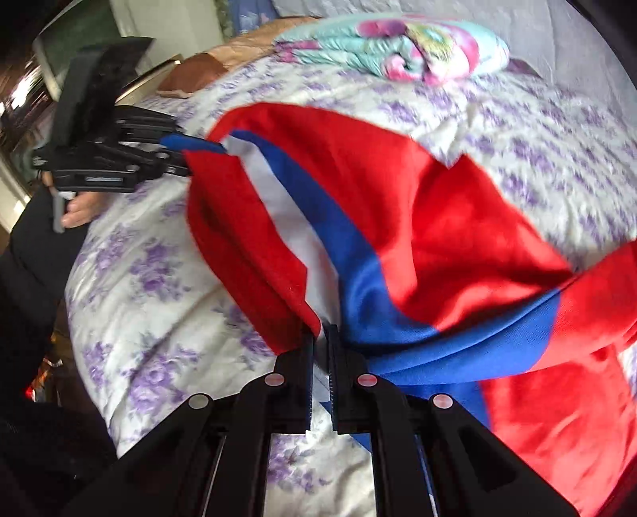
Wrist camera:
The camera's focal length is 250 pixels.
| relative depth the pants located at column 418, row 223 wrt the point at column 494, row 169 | -5.0 centimetres. |
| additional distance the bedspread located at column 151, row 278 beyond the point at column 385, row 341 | 4.6 centimetres. |
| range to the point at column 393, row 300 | 11.7 centimetres. |
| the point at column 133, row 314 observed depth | 14.3 centimetres. |
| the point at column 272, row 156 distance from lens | 15.4 centimetres. |
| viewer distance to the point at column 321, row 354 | 11.0 centimetres. |
